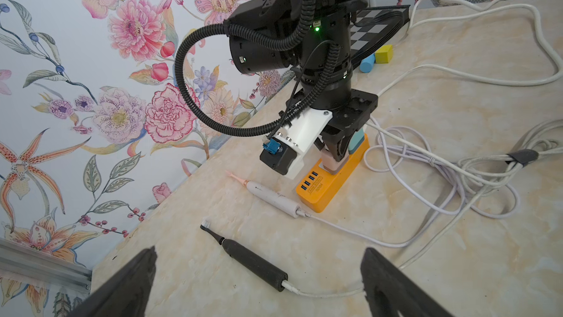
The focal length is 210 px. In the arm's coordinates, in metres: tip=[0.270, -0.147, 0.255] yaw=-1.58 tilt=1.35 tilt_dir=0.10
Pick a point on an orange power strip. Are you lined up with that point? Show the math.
Orange power strip: pixel (317, 188)
Going straight down, the gripper lands: below the picture
Offset right in the picture ≈ 0.003 m
Offset up in the picture ≈ 0.179 m
Picture right, in the arm's axes = (cos(yaw), sin(yaw)) = (cos(-1.58), sin(-1.58)) = (-0.009, -1.000)
Picture up, in the arm's axes = (-sin(yaw), cos(yaw)) = (1.000, -0.009)
Move = offset right × picture right + offset up × picture up = 0.003 × (-0.009, -1.000) + 0.179 × (1.000, -0.009) = (0.179, -0.005) m
New position = tip + move = (0.270, -0.147) + (0.179, -0.005) = (0.449, -0.152) m
Length of the move = √(0.179² + (-0.005)²) = 0.179 m
Lined up (within 0.02 m)? 0.179 ≥ 0.02, so no
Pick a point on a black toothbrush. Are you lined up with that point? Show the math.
Black toothbrush: pixel (273, 276)
Going straight down, the gripper lands: below the picture
Offset right in the picture ≈ -0.089 m
Offset up in the picture ≈ 0.072 m
Picture right, in the arm's axes = (cos(yaw), sin(yaw)) = (cos(-1.58), sin(-1.58)) = (-0.009, -1.000)
Picture up, in the arm's axes = (-sin(yaw), cos(yaw)) = (1.000, -0.009)
Move = offset right × picture right + offset up × picture up = -0.089 × (-0.009, -1.000) + 0.072 × (1.000, -0.009) = (0.073, 0.088) m
New position = tip + move = (0.270, -0.147) + (0.073, 0.088) = (0.343, -0.059) m
Length of the move = √(0.073² + 0.088²) = 0.114 m
Lined up (within 0.02 m)? 0.114 ≥ 0.02, so no
